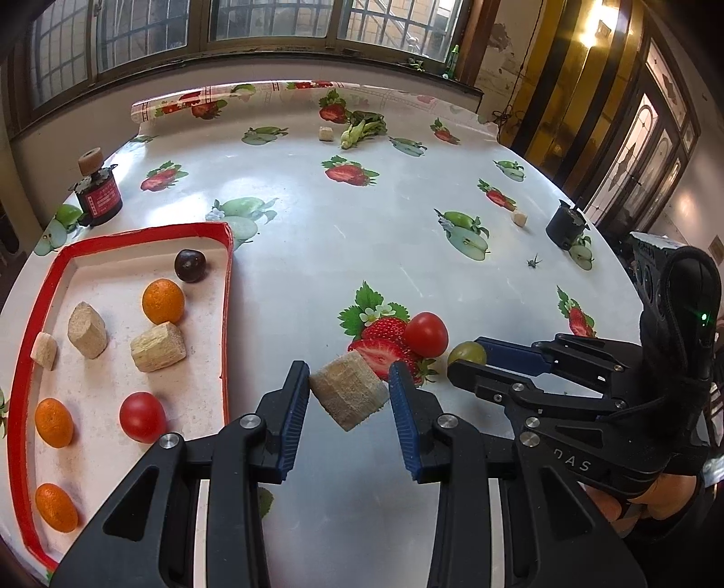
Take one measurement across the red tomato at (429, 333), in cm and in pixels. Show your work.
Real size ≈ 3.0 cm
Endpoints: (412, 350), (442, 321)
Size in the image = sqrt((442 - 412)^2 + (350 - 321)^2) = 42 px
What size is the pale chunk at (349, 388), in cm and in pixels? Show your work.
Real size ≈ 2.7 cm
Endpoints: (324, 407), (373, 371)
Size in the image = sqrt((373 - 324)^2 + (407 - 371)^2) = 61 px
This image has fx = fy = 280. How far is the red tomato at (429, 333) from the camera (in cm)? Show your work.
Distance from the camera = focal length * real size / size in the image = 280 * 3.0 / 42 = 20.0 cm
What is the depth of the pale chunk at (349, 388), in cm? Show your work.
Distance from the camera = focal length * real size / size in the image = 280 * 2.7 / 61 = 12.4 cm
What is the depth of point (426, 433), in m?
0.074
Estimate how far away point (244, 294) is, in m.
0.214
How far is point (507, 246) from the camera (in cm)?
32.1
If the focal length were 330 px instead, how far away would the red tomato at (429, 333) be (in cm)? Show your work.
Distance from the camera = focal length * real size / size in the image = 330 * 3.0 / 42 = 23.6 cm
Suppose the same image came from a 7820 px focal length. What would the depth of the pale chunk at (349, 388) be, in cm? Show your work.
Distance from the camera = focal length * real size / size in the image = 7820 * 2.7 / 61 = 346.1 cm
